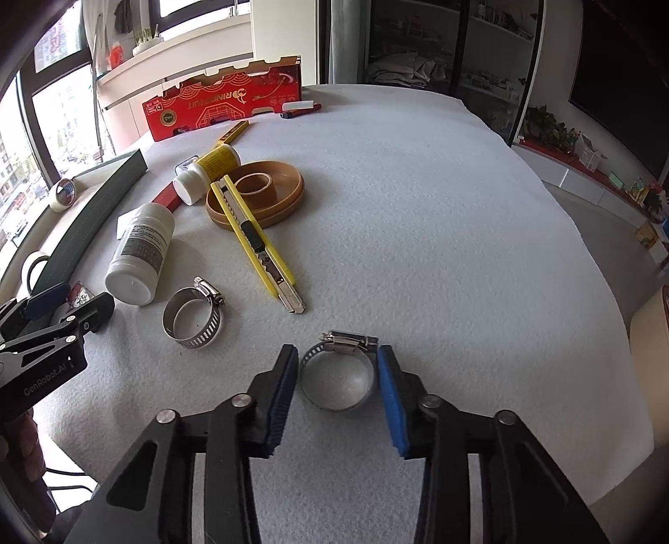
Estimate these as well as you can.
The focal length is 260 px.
the white pill bottle at (142, 251) depth (from camera) = 13 cm
the steel hose clamp at (335, 404) z distance from camera = 11 cm
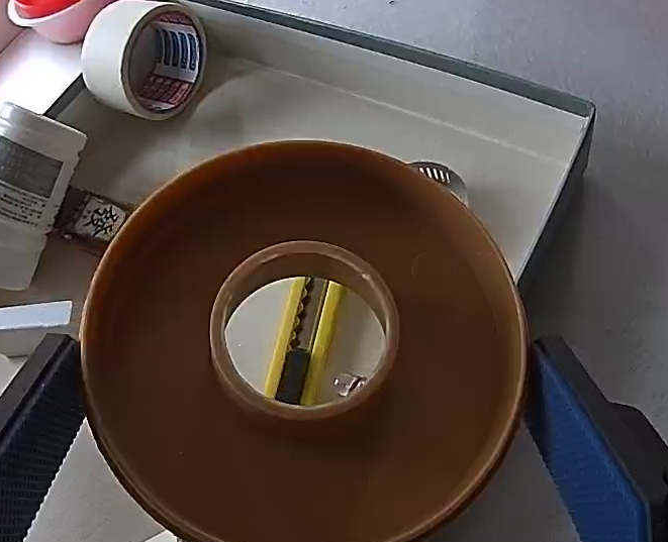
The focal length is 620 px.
the spot at (173, 415) depth (from camera) = 11 cm
the spot at (39, 252) z distance from camera = 23 cm
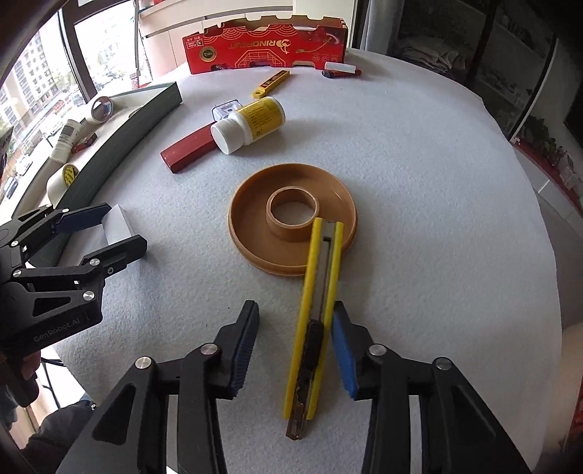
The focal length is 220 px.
the white block at (118, 226) depth (from camera) = 14 cm
the yellow utility knife at (315, 313) z distance from camera = 11 cm
